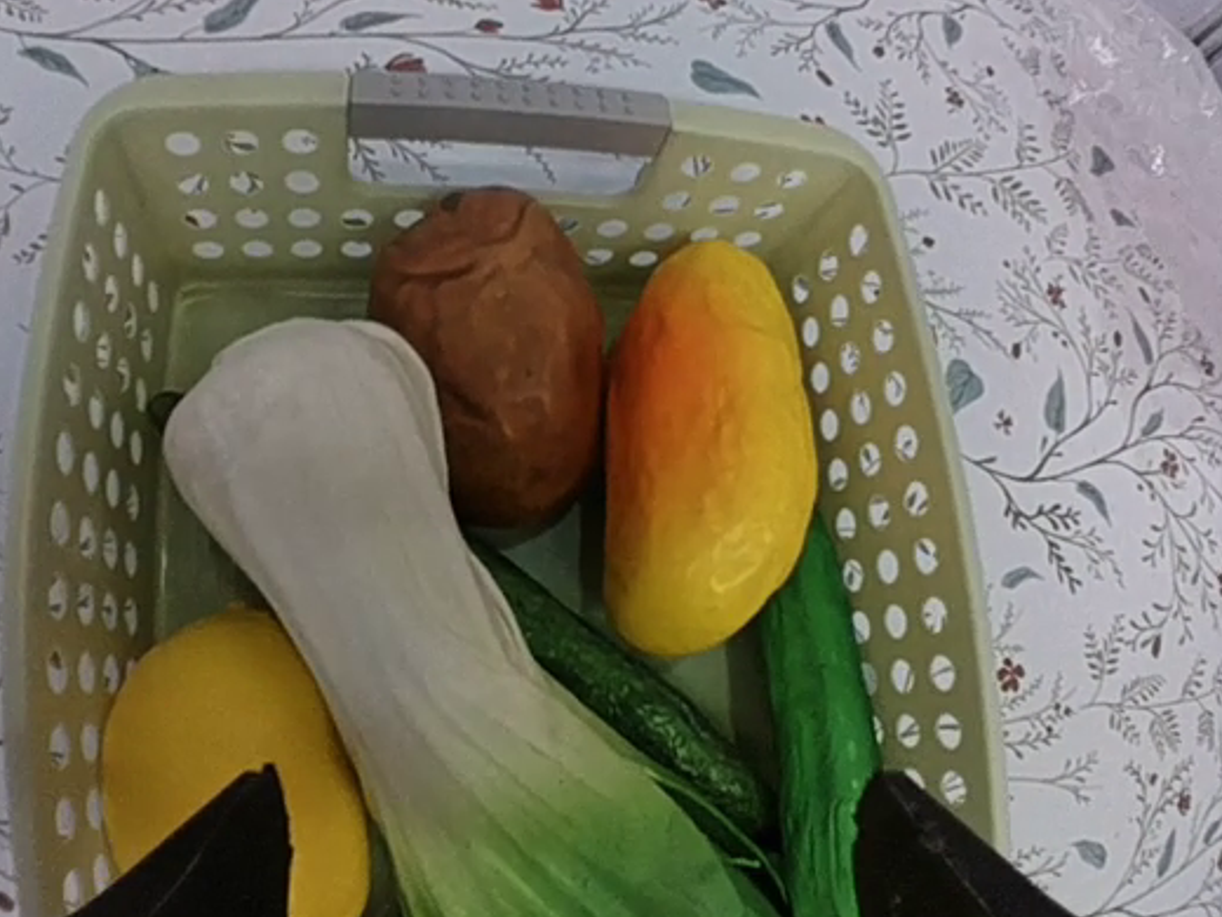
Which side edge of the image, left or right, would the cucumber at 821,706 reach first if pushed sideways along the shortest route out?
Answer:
Right
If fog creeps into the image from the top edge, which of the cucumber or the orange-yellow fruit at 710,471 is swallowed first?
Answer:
The orange-yellow fruit
